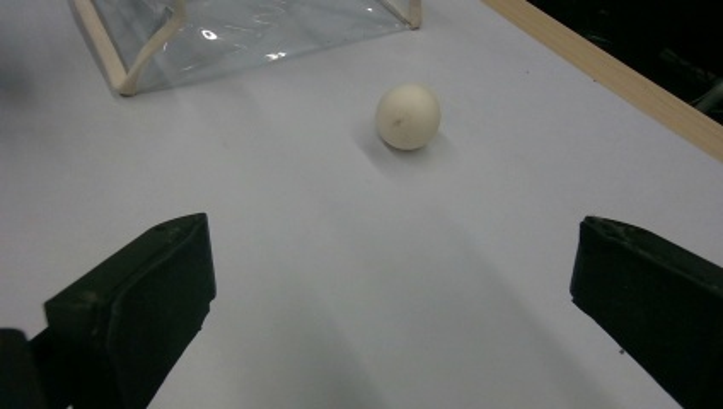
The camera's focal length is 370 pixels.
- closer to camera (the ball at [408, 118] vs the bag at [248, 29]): ball
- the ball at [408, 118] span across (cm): 3.8
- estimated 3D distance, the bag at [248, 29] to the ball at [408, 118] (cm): 17.6
